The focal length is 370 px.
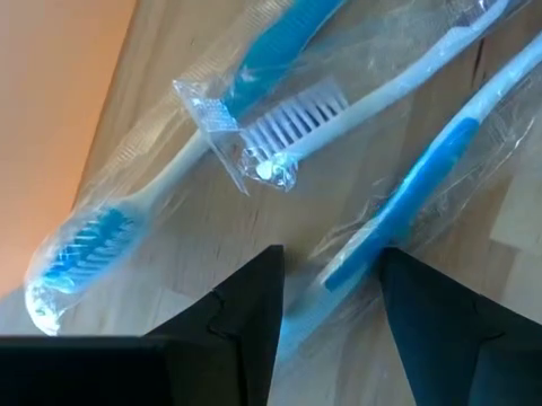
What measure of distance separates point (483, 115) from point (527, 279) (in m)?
0.049

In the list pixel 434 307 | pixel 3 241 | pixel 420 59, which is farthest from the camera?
pixel 3 241

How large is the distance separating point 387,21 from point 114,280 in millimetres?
107

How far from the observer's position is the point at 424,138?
10.1 centimetres

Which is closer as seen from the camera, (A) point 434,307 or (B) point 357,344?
(A) point 434,307

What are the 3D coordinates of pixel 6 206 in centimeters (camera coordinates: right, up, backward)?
(-8.0, -0.1, -11.6)

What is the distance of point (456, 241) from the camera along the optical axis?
0.333ft

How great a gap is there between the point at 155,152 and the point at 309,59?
5.1cm

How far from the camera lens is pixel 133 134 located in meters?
0.106

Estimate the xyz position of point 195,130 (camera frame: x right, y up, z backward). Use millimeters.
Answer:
(-21, 20, -104)

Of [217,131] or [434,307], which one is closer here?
[434,307]

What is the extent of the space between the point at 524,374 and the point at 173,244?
87mm

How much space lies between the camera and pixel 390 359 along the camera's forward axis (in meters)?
0.105

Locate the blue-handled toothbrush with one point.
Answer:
[433, 169]

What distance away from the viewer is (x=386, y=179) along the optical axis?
10.2cm

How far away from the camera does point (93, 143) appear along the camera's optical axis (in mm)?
108

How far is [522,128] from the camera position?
0.098m

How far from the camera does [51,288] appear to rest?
0.102 metres
